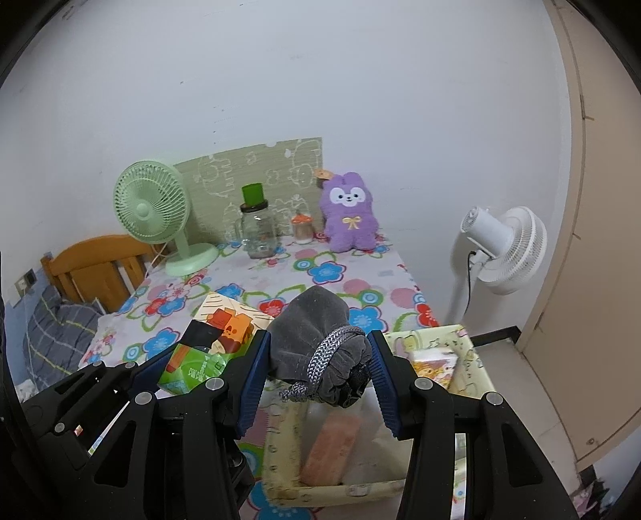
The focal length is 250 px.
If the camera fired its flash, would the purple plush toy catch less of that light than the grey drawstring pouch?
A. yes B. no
A
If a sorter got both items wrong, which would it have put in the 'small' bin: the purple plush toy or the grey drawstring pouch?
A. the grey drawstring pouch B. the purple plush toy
B
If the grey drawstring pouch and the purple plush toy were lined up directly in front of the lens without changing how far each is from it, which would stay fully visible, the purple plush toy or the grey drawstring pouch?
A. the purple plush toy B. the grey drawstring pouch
B
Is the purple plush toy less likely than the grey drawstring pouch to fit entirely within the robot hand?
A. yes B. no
A
